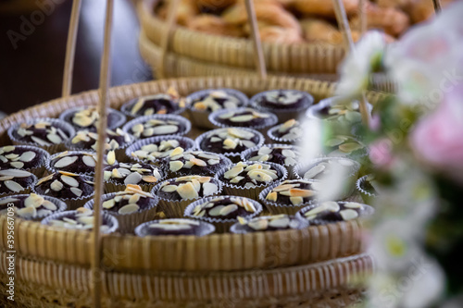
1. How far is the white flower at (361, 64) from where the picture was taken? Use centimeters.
Looks like 47.1 centimeters.
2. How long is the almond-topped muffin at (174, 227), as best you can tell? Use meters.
0.059 meters end to end.
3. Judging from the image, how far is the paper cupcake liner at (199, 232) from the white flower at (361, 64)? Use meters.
Roughly 0.254 meters.
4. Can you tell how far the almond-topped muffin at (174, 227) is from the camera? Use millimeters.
I'd estimate 681 millimeters.
